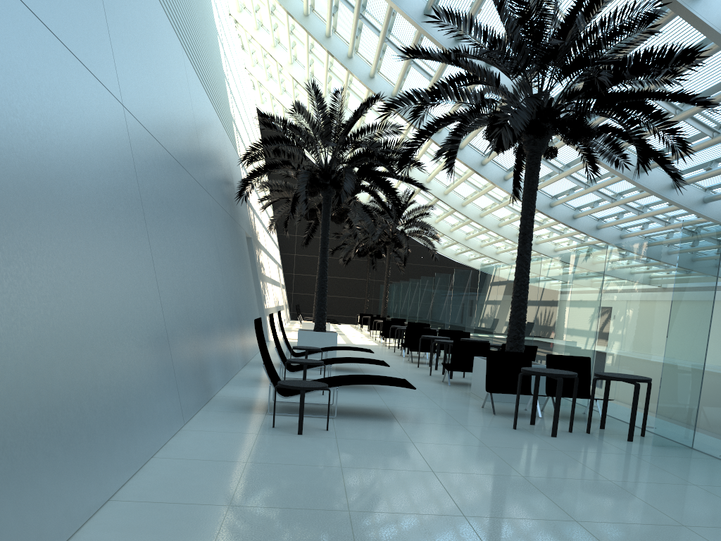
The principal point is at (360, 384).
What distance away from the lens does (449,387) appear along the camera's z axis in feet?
37.5

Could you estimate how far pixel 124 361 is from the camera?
193 inches

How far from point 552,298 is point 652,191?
643 cm

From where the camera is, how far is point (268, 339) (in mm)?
19650

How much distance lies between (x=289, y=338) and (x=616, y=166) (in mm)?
12918

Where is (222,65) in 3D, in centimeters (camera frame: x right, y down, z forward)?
(-416, -966, 1857)

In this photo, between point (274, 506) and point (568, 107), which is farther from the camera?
point (568, 107)

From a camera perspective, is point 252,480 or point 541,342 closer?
point 252,480

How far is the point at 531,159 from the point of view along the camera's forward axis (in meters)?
10.1

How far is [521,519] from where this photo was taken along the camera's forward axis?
172 inches

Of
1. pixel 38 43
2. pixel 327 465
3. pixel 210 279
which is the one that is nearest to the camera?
pixel 38 43

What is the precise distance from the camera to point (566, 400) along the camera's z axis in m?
10.1

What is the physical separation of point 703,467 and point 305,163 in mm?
17623

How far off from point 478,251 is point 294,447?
30.0 meters

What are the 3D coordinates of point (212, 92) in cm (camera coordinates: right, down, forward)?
(-353, -699, 1469)

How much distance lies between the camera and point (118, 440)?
4494 mm

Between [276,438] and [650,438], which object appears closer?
[276,438]

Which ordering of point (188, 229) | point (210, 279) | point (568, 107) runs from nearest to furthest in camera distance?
point (188, 229) < point (210, 279) < point (568, 107)

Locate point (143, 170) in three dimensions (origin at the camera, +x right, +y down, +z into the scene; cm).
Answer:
(-231, -227, 652)

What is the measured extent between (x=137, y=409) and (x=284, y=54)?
1002 inches

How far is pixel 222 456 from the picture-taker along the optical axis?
5.47 meters

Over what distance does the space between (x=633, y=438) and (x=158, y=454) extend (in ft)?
18.8

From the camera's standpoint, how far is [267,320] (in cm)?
2024
